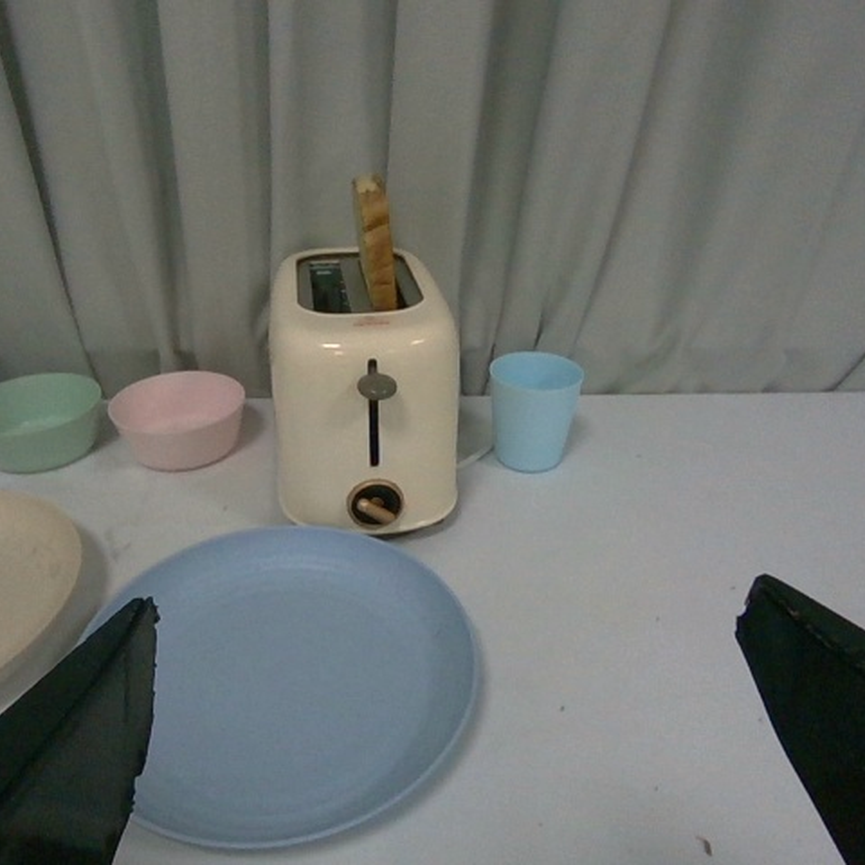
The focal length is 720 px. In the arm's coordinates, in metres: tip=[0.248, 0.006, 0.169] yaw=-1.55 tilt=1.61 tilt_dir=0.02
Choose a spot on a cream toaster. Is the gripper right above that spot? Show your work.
Cream toaster: pixel (364, 415)
Where the gripper would land: below the picture
Error right in the picture ≈ -0.009 m
Error up in the picture ≈ 0.348 m
Picture right, in the arm's axes = (cos(yaw), sin(yaw)) = (cos(-1.55), sin(-1.55)) = (0.021, -1.000)
Picture up, in the arm's axes = (-sin(yaw), cos(yaw)) = (1.000, 0.021)
Move = error right × picture right + error up × picture up = -0.009 × (0.021, -1.000) + 0.348 × (1.000, 0.021) = (0.348, 0.016) m
Goal = tip + move = (0.248, 0.006) + (0.348, 0.016) = (0.596, 0.022) m
Length of the move = √(0.348² + 0.016²) = 0.348 m
Lined up (within 0.02 m)? 0.348 ≥ 0.02, so no
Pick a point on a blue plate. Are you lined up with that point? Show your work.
Blue plate: pixel (298, 676)
Where the gripper would land: below the picture
Error right in the picture ≈ -0.049 m
Error up in the picture ≈ 0.229 m
Picture right, in the arm's axes = (cos(yaw), sin(yaw)) = (cos(-1.55), sin(-1.55)) = (0.021, -1.000)
Picture up, in the arm's axes = (-sin(yaw), cos(yaw)) = (1.000, 0.021)
Move = error right × picture right + error up × picture up = -0.049 × (0.021, -1.000) + 0.229 × (1.000, 0.021) = (0.228, 0.054) m
Goal = tip + move = (0.248, 0.006) + (0.228, 0.054) = (0.476, 0.060) m
Length of the move = √(0.228² + 0.054²) = 0.234 m
Lined up (within 0.02 m)? 0.234 ≥ 0.02, so no
